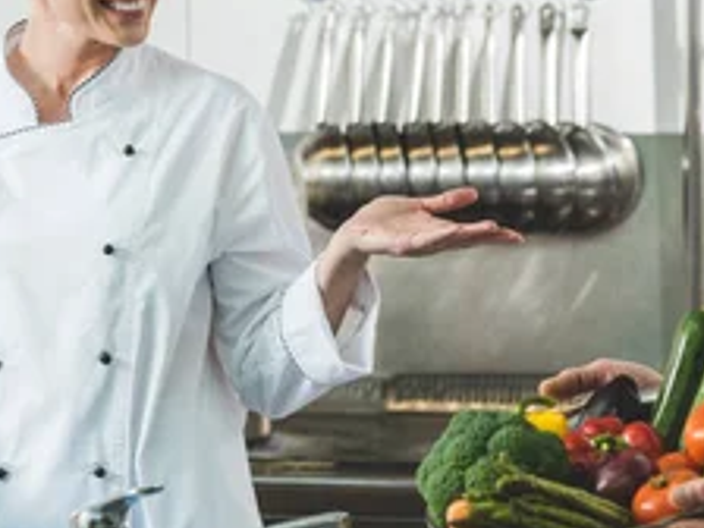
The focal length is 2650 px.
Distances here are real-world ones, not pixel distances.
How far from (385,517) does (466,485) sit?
1.90m

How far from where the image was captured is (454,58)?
204 inches

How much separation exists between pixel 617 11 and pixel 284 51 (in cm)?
65

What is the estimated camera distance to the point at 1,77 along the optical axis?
11.5 ft

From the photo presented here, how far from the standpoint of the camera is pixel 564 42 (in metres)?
5.16

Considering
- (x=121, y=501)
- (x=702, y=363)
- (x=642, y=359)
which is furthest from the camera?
(x=642, y=359)

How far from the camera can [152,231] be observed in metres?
3.42

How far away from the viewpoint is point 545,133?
5.11 metres

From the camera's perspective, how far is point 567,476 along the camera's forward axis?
2.64 m

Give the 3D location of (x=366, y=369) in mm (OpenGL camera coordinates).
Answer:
(17, -132, -3333)

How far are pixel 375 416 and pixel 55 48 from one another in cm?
173

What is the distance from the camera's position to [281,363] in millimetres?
3376

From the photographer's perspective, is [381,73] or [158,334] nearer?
[158,334]

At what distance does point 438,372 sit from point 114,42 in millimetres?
1970

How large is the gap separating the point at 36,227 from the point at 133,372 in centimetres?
23

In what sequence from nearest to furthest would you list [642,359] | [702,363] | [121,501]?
[121,501] → [702,363] → [642,359]

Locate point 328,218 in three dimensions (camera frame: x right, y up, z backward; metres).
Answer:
(-0.05, 0.09, -5.09)

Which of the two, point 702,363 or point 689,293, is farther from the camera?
point 689,293

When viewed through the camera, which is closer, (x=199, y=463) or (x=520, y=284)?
(x=199, y=463)

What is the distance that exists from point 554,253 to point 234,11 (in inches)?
31.0

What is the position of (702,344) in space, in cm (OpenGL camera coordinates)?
(39, -9, -295)

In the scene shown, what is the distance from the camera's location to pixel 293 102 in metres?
5.23

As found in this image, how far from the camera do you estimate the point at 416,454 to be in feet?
15.5
